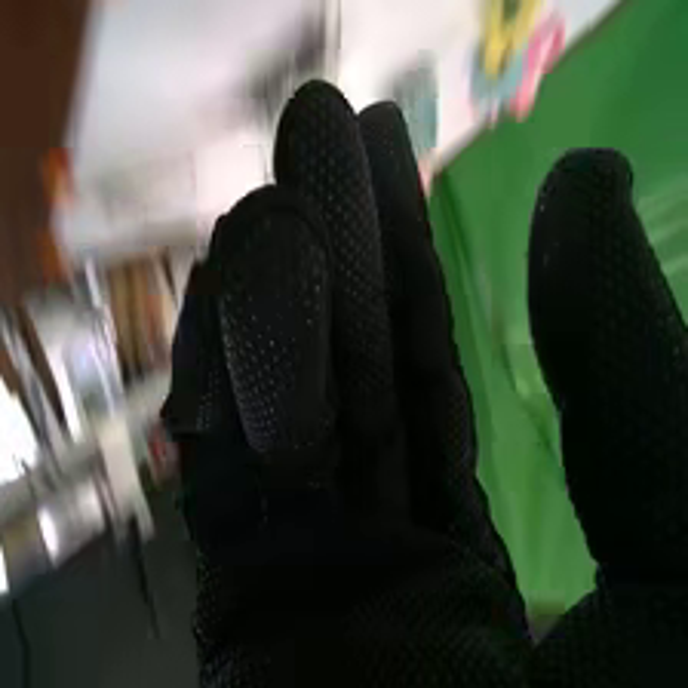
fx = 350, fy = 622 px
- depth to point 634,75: 1.038m
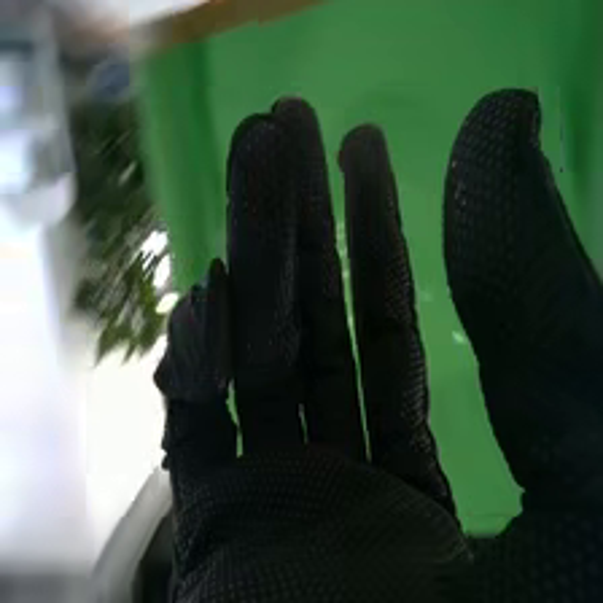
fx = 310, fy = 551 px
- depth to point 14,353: 2.204m
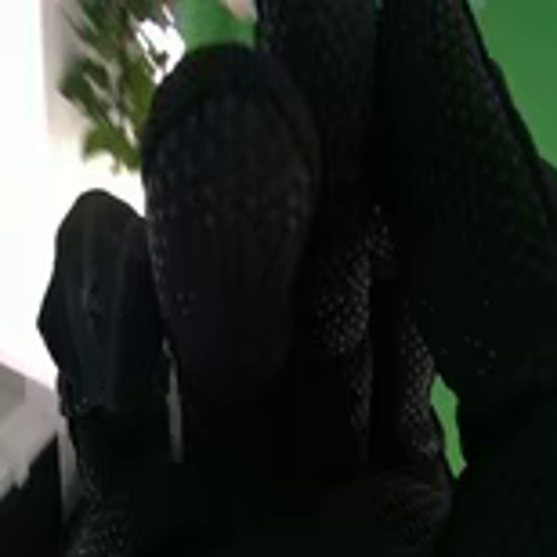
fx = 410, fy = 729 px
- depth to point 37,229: 2.583m
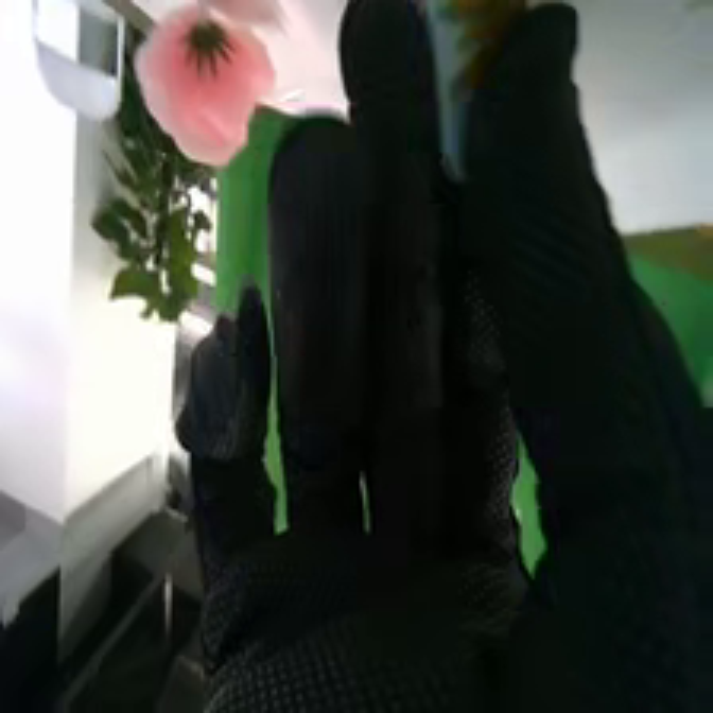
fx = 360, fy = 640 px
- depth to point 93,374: 2.446m
